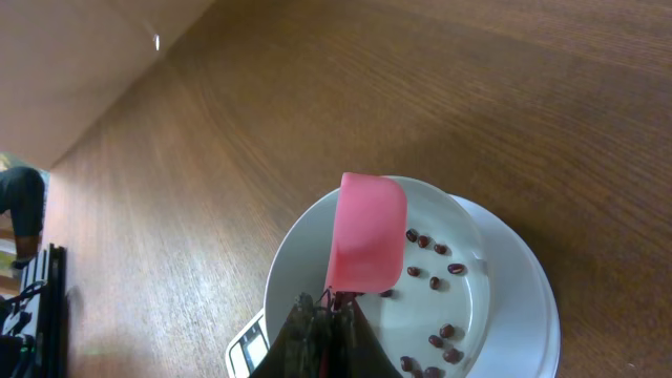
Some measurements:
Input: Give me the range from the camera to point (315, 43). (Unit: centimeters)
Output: ~47.4 cm
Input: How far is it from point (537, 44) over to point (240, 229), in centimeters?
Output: ~32.7 cm
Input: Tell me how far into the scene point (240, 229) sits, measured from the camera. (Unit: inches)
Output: ~14.2 in
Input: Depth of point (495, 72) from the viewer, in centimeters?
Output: ~29.7 cm
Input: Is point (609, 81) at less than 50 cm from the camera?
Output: yes
